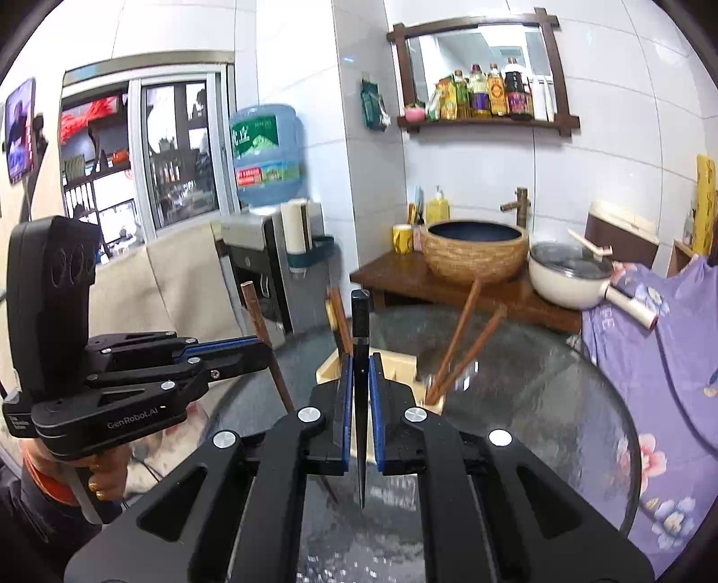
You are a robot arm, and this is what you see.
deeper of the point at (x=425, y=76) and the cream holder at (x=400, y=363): the point at (x=425, y=76)
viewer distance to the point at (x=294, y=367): 22 in
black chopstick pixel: (x=360, y=323)
